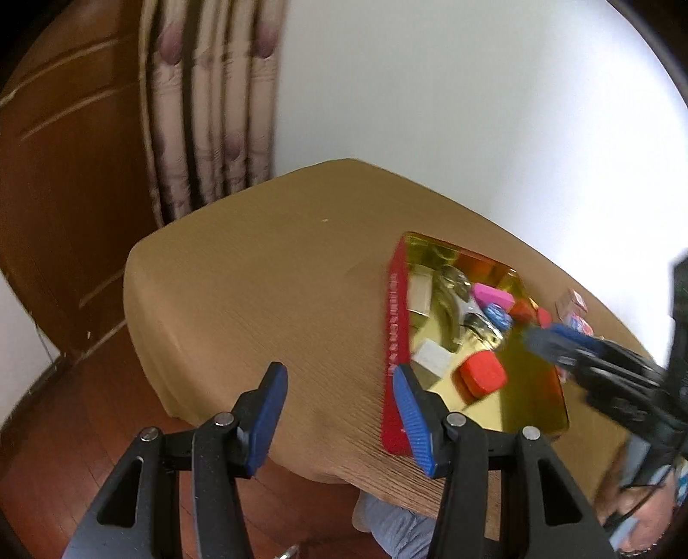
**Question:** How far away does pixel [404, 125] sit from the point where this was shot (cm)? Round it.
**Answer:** About 50 cm.

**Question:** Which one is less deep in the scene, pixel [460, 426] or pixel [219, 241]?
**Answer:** Pixel [460, 426].

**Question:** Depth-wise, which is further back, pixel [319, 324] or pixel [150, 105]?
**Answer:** Pixel [150, 105].

